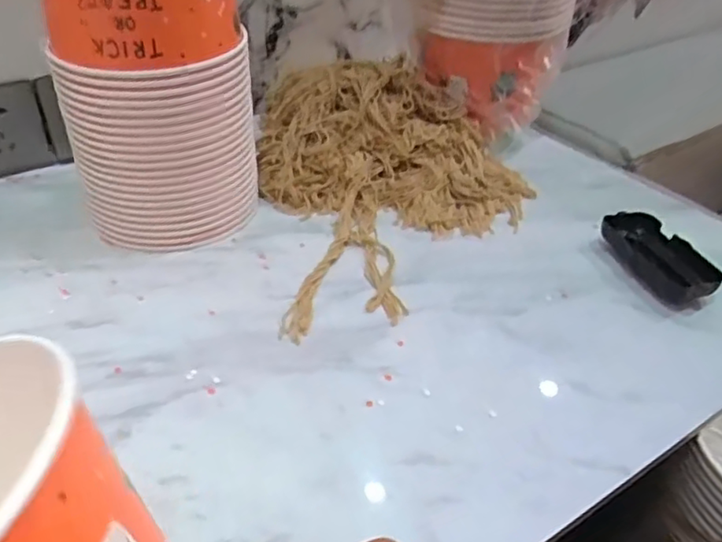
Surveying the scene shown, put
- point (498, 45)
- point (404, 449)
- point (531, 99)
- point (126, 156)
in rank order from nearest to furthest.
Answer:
point (404, 449), point (126, 156), point (498, 45), point (531, 99)

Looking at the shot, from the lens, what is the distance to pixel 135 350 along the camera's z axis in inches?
18.28

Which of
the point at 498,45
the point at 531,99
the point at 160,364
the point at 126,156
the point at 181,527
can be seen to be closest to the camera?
the point at 181,527

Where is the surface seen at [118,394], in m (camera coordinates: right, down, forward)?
(-0.167, 0.085, 0.428)

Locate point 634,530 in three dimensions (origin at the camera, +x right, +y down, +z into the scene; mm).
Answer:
(215, 204, 509)

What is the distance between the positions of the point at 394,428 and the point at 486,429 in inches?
2.42

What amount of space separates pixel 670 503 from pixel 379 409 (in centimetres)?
23.2

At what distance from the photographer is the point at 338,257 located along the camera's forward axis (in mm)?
567

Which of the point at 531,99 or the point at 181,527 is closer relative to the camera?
the point at 181,527

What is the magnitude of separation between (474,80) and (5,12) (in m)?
0.470

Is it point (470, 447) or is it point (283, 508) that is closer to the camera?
point (283, 508)

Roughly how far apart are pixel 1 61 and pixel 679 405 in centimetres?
66.4

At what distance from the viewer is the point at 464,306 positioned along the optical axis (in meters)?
0.528

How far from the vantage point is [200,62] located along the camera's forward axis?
486 millimetres

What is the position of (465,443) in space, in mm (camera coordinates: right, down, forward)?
(68, 112, 414)

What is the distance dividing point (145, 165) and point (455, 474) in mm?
341

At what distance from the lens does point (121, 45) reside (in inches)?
18.11

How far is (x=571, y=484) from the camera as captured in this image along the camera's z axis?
1.299 feet

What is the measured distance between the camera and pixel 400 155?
64.9cm

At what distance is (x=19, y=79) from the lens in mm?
623

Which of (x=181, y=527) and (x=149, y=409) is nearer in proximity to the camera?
(x=181, y=527)

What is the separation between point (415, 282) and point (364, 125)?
0.196 m

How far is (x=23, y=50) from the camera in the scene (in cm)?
61.6
